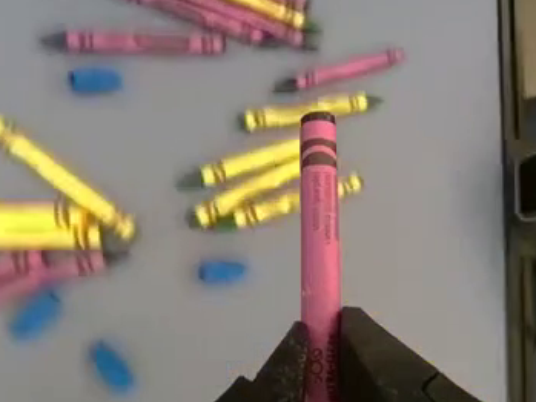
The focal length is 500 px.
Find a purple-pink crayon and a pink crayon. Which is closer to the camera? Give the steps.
Purple-pink crayon: at (197, 43), depth ≈ 25.6 cm
Pink crayon: at (358, 66), depth ≈ 28.9 cm
Compare the depths: 25.6 < 28.9
Closer to the camera: purple-pink crayon
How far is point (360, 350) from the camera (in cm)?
8.2
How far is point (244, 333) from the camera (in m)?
0.249
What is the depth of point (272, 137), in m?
0.268
